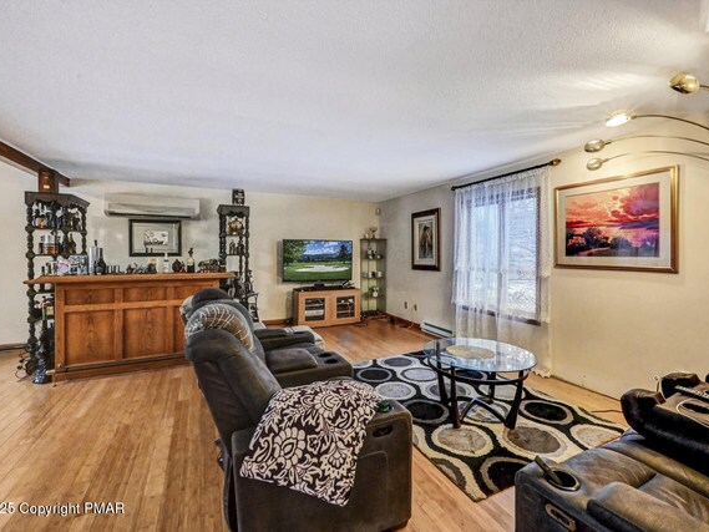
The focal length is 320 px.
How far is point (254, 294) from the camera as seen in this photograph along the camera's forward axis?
494 centimetres

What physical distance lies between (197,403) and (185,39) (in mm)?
2640

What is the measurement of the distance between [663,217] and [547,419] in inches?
72.3

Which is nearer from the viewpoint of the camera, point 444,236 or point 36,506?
point 36,506

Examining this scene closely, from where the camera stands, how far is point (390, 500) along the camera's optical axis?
1463 millimetres

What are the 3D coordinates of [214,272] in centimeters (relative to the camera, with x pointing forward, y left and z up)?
(421, 177, -8)

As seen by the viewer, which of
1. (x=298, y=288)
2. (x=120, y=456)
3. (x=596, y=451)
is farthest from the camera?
(x=298, y=288)

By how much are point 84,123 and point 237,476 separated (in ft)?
9.30

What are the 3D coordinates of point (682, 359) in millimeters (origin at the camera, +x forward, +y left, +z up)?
(2385, -2529, -719)

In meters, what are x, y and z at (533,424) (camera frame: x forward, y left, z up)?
(2.38, -1.36, -1.19)

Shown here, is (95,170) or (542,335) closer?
(542,335)

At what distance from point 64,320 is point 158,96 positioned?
2605 millimetres

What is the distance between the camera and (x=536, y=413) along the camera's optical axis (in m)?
2.54

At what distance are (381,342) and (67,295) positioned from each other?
358 centimetres

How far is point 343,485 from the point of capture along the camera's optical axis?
1272 mm

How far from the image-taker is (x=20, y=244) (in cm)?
438

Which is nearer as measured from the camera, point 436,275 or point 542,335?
point 542,335

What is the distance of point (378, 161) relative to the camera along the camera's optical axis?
3.53m

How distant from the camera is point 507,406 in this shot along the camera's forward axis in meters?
2.63

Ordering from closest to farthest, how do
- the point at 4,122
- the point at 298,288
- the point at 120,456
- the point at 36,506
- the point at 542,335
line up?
1. the point at 36,506
2. the point at 120,456
3. the point at 4,122
4. the point at 542,335
5. the point at 298,288

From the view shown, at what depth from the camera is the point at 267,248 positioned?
5632 mm

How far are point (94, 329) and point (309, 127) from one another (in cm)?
302

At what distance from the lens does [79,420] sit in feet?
8.45
